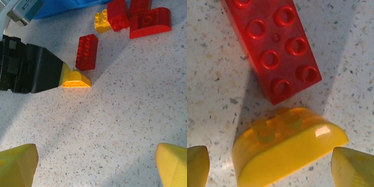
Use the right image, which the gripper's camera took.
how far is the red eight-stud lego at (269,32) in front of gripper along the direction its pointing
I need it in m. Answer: roughly 0.032 meters
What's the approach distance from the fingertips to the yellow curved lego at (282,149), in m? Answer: roughly 0.005 meters
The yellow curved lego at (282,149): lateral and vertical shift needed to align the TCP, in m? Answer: right: 0.006 meters and up: 0.000 meters
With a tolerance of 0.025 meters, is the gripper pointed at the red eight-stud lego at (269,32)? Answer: no
